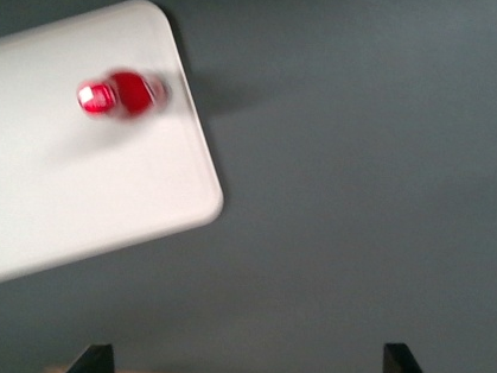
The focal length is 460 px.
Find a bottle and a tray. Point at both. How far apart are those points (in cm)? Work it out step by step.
Bottle: at (122, 95), depth ≈ 38.5 cm
Tray: at (30, 182), depth ≈ 55.4 cm
Offset across the image ≈ 18.2 cm
Depth offset = 55.4 − 38.5 = 16.9 cm
Distance = √(offset across the image² + depth offset²) = √(18.2² + 16.9²) = 24.8 cm
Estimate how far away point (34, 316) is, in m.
0.60
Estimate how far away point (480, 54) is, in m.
0.54
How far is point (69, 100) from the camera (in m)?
0.53
